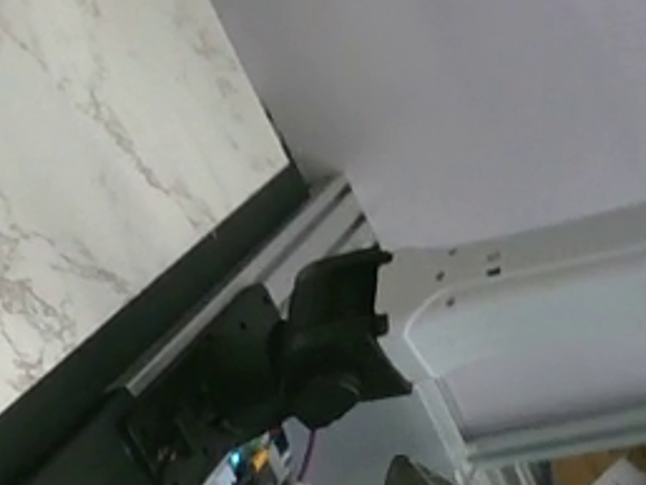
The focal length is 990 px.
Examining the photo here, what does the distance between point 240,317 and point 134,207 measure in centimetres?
10.9

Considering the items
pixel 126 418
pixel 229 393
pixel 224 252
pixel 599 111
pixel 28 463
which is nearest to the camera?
pixel 28 463

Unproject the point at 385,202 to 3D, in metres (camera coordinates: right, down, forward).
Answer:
(0.053, -0.034, 0.916)

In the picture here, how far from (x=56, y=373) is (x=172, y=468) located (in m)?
0.096

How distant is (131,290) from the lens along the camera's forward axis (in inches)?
24.56

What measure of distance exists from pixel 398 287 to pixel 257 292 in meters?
0.182

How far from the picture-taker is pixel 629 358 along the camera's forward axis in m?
0.889

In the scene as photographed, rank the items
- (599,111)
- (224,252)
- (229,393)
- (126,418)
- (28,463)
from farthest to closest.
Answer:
(599,111) → (224,252) → (229,393) → (126,418) → (28,463)

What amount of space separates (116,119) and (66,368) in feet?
0.613

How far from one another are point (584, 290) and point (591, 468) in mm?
605

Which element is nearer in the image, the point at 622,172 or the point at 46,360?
the point at 46,360

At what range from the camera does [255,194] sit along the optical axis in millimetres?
787

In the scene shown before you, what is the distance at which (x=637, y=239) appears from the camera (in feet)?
1.672

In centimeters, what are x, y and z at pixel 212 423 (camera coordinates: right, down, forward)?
(-7.1, 11.7, 62.8)

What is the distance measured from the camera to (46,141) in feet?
1.957

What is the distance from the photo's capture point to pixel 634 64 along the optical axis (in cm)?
79.8

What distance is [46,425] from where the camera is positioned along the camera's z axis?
529mm

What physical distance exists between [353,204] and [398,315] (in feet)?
1.214

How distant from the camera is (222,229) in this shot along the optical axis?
2.410 ft

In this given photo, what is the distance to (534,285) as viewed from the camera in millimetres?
523

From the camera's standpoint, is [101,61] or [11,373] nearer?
[11,373]

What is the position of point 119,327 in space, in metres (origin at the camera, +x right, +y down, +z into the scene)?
(-0.127, 0.053, 0.605)

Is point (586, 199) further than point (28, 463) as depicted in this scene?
Yes
